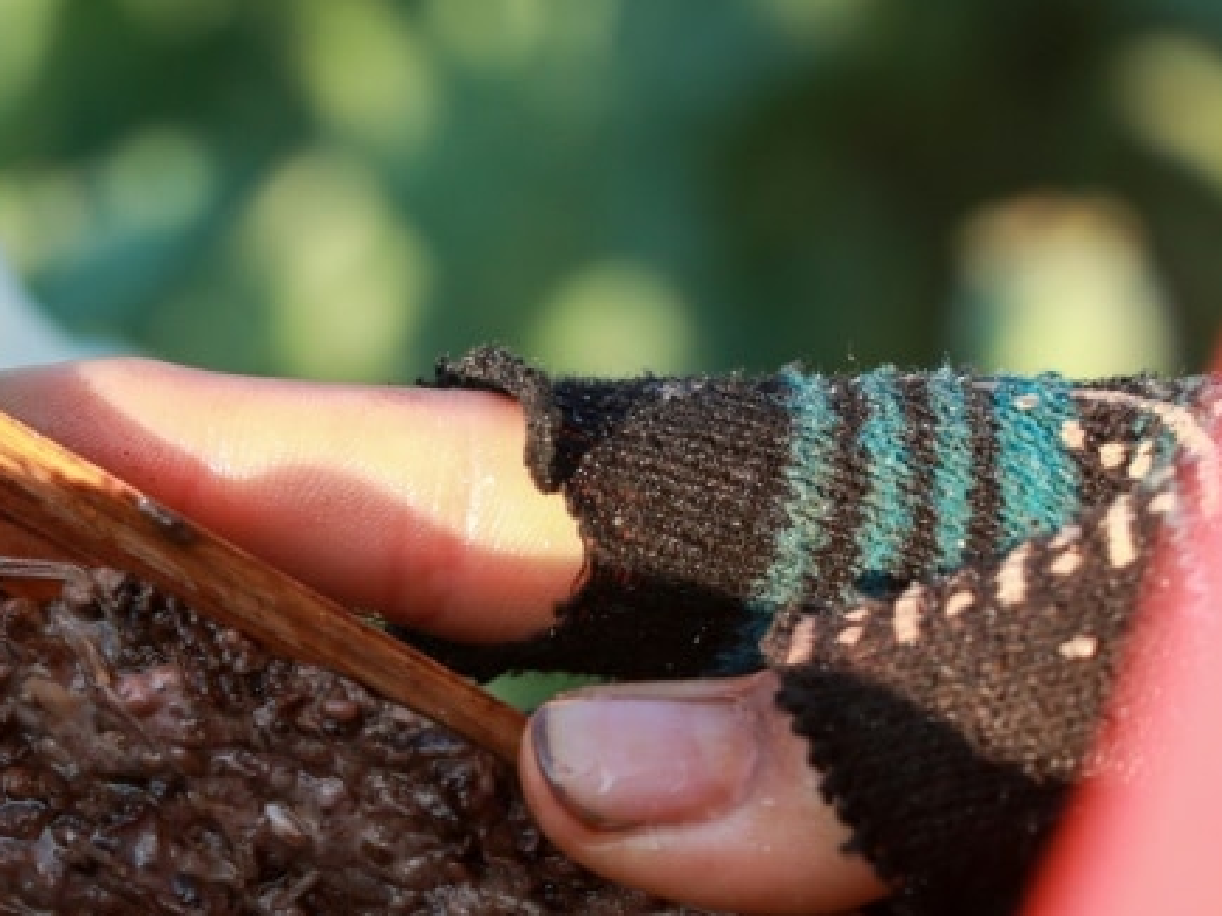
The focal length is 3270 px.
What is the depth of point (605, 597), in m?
0.30
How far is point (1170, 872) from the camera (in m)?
0.14
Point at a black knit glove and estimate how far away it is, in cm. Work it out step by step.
Position in the image: (880, 580)
Endpoints: (436, 377), (1122, 647)
Size in the image = √((1122 - 436)² + (647 - 377)²) = 737 px
Actual size ≈ 6.3 cm
Distance from the camera = focal length · actual size / size in the image = 3270 · 6.3 / 737 = 28.0 cm
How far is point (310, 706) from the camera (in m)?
0.27
